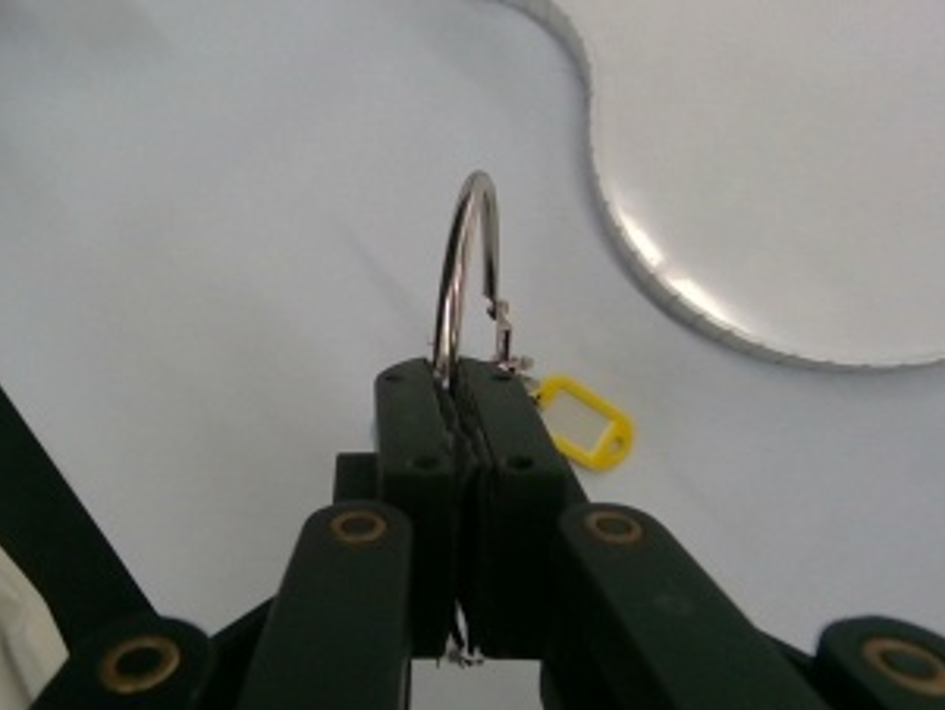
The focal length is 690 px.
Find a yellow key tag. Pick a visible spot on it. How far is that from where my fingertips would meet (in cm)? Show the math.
Where the fingertips would meet: pixel (439, 416), depth ≈ 11.2 cm
Yellow key tag: pixel (588, 422), depth ≈ 24.1 cm
Forward = object depth - fingertip depth = 24.1 - 11.2 = 12.9 cm
Right of the fingertips ≈ 6.3 cm
Down from the fingertips ≈ 1.0 cm
Distance = √(forward² + right² + down²) = √(12.9² + 6.3² + 1.0²) = 14.4 cm
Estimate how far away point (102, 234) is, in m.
0.298
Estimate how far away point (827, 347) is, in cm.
21.3
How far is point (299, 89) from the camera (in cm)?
28.0
